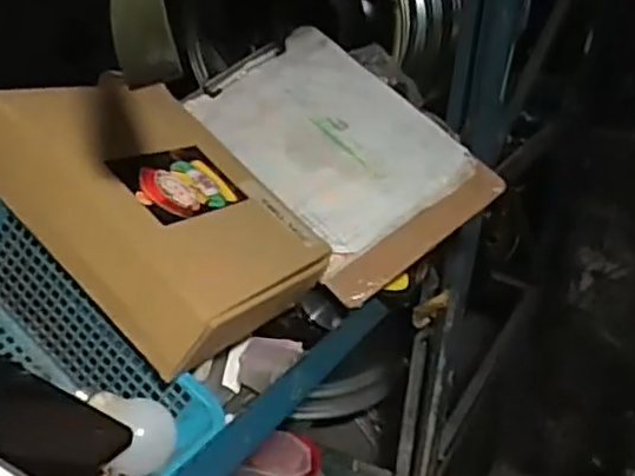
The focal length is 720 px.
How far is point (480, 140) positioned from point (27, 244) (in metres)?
0.638

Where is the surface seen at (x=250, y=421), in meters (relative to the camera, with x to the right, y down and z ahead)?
(-0.054, 0.147, 0.580)

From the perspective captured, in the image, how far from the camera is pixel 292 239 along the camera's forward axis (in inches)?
27.34

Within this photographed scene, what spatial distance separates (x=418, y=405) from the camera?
1188 millimetres

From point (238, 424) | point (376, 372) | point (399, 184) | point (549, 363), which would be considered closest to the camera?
point (238, 424)

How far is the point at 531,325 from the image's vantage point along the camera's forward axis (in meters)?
2.346

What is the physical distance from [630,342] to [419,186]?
1.719m

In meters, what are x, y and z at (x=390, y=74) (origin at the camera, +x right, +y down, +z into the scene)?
(0.092, -0.205, 0.909)

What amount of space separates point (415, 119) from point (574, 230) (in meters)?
1.457

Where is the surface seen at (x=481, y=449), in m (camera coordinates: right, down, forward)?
(0.478, 0.617, 2.104)

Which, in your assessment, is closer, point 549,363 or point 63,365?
point 63,365

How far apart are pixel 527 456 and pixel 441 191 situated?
2019 millimetres

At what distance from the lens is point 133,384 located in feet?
1.996

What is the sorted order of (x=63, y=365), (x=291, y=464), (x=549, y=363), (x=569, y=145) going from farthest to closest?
(x=549, y=363), (x=569, y=145), (x=291, y=464), (x=63, y=365)

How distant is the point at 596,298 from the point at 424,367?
124.3cm

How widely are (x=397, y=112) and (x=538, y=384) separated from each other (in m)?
1.804

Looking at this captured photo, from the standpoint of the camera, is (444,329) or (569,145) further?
(569,145)

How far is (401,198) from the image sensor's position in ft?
2.583

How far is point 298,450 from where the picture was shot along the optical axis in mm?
1293

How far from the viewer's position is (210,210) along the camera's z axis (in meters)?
0.657

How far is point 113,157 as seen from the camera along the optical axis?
633 mm

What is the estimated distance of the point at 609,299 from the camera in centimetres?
218.6

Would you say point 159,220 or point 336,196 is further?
point 336,196
